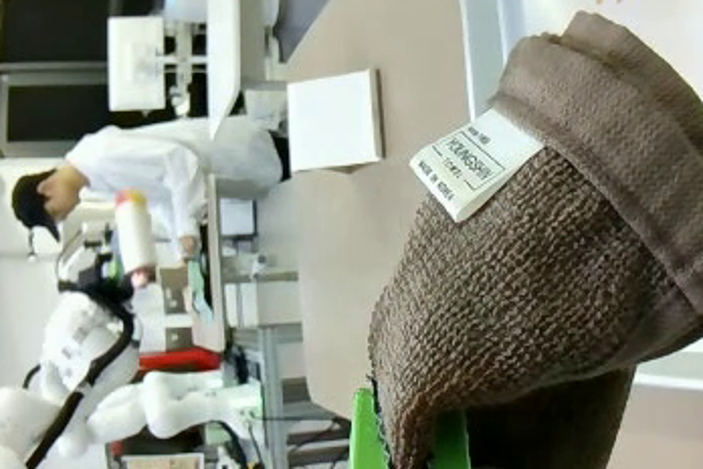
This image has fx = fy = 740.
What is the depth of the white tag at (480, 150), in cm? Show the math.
Real span ≈ 1.9 cm
Edge pixels: (433, 194), (511, 123)
Span in pixels = √((511 - 433)² + (194 - 123)²) = 105 px
Distance from the camera = focal length · real span / span in pixels = 740 · 1.9 / 105 = 13.4 cm
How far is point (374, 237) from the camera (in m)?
0.881
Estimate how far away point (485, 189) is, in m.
0.128
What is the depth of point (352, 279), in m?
0.971
